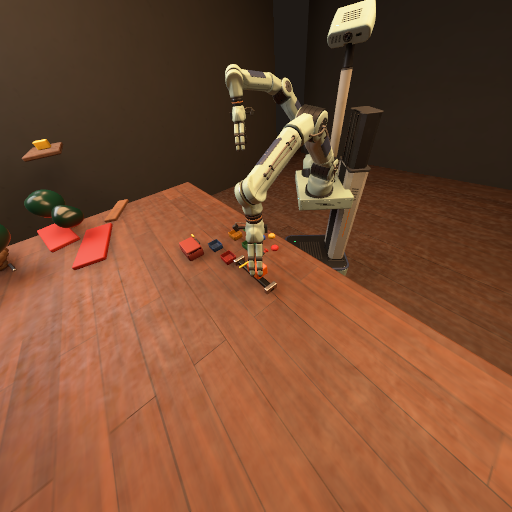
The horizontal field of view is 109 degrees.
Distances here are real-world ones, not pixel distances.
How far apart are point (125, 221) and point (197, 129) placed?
2204 mm

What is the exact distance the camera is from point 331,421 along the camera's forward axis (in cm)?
47.9

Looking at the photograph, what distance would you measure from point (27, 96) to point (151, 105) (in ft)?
3.696

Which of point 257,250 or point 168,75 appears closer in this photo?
point 257,250

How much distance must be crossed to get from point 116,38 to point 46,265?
2.529 meters

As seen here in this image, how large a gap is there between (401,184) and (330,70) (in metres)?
2.613

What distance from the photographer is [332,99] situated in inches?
145.98

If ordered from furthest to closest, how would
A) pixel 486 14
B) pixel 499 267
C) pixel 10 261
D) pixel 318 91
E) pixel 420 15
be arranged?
pixel 318 91, pixel 420 15, pixel 486 14, pixel 499 267, pixel 10 261

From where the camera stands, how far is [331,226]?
1522 millimetres

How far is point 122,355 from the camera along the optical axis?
664mm

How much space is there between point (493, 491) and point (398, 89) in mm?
4435

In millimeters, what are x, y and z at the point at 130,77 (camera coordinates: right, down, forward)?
(-1473, -2095, 2139)

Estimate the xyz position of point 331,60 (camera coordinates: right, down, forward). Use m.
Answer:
(1.412, -3.656, 3.407)

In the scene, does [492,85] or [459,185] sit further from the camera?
[459,185]

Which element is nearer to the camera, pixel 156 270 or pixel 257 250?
pixel 257 250

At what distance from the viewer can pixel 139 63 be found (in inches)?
83.84

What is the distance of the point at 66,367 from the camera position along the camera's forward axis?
65.5 centimetres

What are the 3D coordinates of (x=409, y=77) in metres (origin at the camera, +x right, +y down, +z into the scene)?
(2.335, -2.715, 2.772)

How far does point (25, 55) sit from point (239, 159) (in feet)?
8.425

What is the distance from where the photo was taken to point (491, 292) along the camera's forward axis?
4.965ft

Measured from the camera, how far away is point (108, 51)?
6.407 feet

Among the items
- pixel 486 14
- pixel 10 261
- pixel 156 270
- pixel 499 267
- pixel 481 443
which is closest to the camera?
pixel 481 443

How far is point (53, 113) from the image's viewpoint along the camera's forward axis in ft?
6.321
